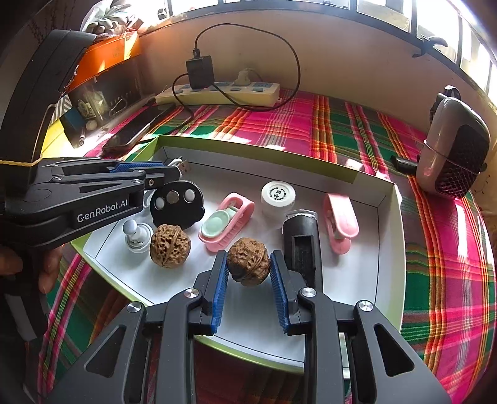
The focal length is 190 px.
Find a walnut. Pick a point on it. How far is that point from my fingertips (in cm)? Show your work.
Where the fingertips would meet: at (248, 261), depth ≈ 12.9 cm
Walnut: at (247, 261), depth ≈ 10.3 cm
Forward = object depth − fingertip depth = 10.3 − 12.9 = -2.6 cm
Right of the fingertips ≈ -0.1 cm
Down from the fingertips ≈ -0.7 cm
Total distance = √(forward² + right² + down²) = √((-2.6)² + (-0.1)² + (-0.7)²) = 2.7 cm
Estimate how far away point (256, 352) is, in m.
0.095
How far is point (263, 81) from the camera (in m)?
0.358
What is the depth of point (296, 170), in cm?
16.0
